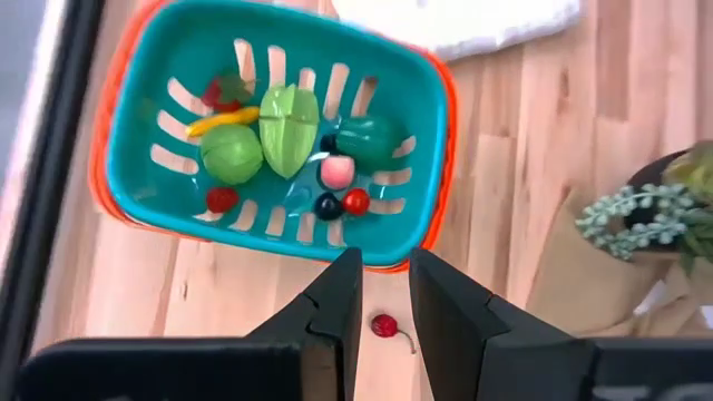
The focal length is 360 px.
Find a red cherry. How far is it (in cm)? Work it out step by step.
Position in the image: (221, 199)
Edges: (206, 200), (237, 200)
Size in the image = 237 − 206 = 31 px
Physical size ≈ 2.5 cm
Depth = focal length × physical size / size in the image = 360 × 2.5 / 31 = 29.0 cm
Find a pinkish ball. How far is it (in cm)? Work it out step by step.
Position in the image: (338, 165)
Edges: (338, 156), (338, 189)
Size in the image = 189 − 156 = 33 px
Physical size ≈ 2.9 cm
Depth = focal length × physical size / size in the image = 360 × 2.9 / 33 = 31.6 cm
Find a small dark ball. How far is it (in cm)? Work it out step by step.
Position in the image: (328, 205)
Edges: (315, 213), (339, 201)
Size in the image = √((339 − 315)² + (213 − 201)²) = 27 px
Physical size ≈ 2.4 cm
Depth = focal length × physical size / size in the image = 360 × 2.4 / 27 = 32.0 cm
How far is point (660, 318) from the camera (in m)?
0.36
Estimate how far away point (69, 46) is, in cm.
30.2
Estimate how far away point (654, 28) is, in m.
0.42
